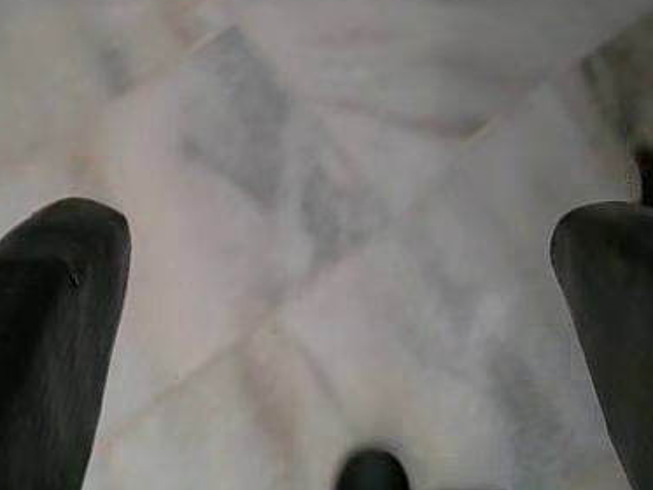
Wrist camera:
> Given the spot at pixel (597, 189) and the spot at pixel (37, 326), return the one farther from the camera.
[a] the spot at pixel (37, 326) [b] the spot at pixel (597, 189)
[b] the spot at pixel (597, 189)
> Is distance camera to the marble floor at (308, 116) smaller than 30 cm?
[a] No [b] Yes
[a] No
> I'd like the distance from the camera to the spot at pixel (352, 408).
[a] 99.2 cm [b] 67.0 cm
[b] 67.0 cm
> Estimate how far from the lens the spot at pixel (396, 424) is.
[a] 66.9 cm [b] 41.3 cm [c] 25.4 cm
[a] 66.9 cm
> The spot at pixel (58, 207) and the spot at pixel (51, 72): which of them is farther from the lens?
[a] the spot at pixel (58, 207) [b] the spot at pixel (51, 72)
[b] the spot at pixel (51, 72)
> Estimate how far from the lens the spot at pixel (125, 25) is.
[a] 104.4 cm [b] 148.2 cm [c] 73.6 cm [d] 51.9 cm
[c] 73.6 cm
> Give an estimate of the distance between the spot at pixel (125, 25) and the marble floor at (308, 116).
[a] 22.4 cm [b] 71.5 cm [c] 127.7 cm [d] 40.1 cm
[a] 22.4 cm
